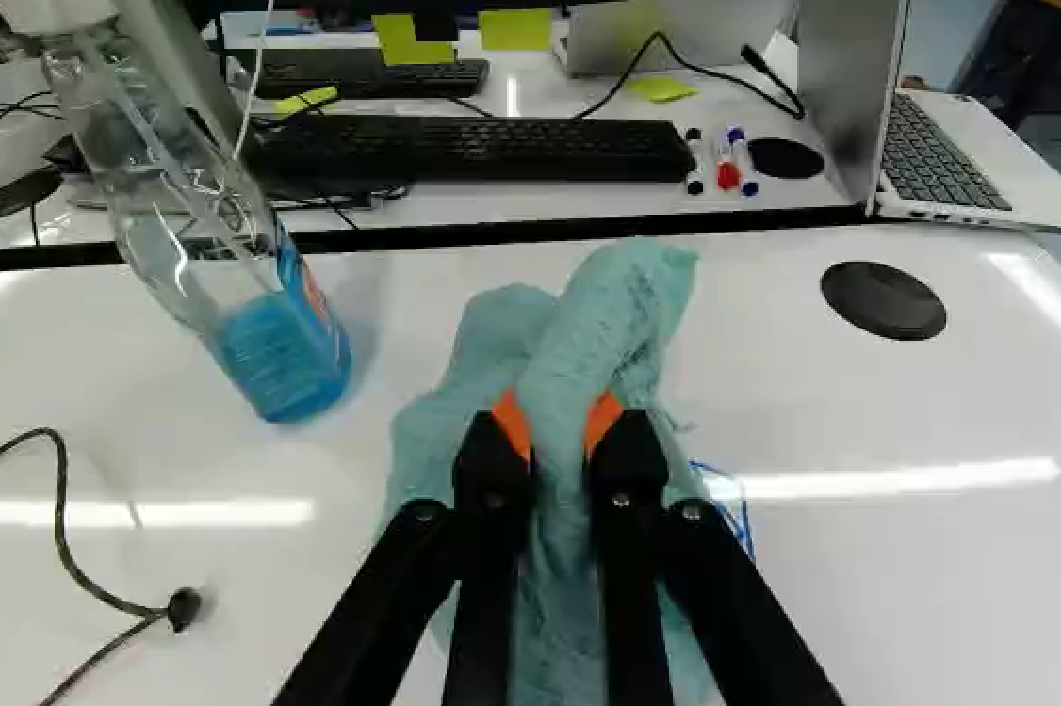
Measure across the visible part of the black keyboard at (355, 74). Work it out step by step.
True size ≈ 31.4 cm
Edge pixels: (262, 74), (487, 74)
Size in the image = 487 - 262 = 225 px
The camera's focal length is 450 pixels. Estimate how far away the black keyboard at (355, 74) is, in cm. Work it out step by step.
Depth = focal length · true size / size in the image = 450 · 31.4 / 225 = 62.8 cm
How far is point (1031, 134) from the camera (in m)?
2.07
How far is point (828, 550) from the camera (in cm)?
23.2
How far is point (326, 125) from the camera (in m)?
0.48
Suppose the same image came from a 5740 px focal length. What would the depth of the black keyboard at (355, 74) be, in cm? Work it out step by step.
Depth = focal length · true size / size in the image = 5740 · 31.4 / 225 = 801.0 cm
